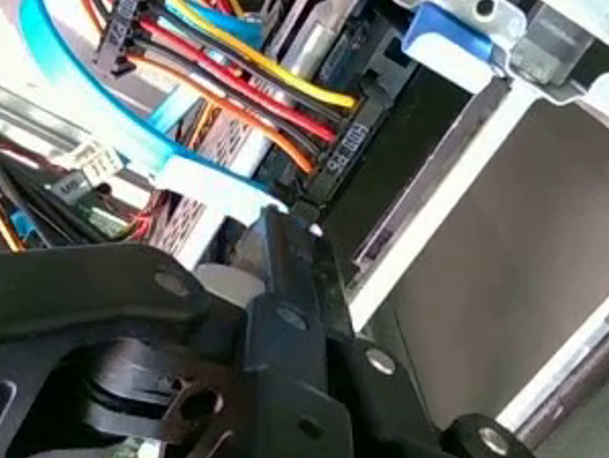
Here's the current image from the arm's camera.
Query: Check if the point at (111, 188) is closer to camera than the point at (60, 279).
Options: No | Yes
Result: No
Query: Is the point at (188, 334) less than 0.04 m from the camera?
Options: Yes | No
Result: No
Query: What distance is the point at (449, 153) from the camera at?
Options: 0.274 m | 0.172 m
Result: 0.172 m
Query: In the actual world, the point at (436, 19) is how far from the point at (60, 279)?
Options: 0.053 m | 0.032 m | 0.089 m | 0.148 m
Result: 0.089 m
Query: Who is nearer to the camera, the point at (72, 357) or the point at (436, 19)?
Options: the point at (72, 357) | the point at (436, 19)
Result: the point at (72, 357)
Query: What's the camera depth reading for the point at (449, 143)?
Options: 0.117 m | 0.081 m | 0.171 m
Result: 0.171 m
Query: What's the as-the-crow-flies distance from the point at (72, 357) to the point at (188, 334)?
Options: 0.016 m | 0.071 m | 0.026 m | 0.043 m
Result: 0.016 m
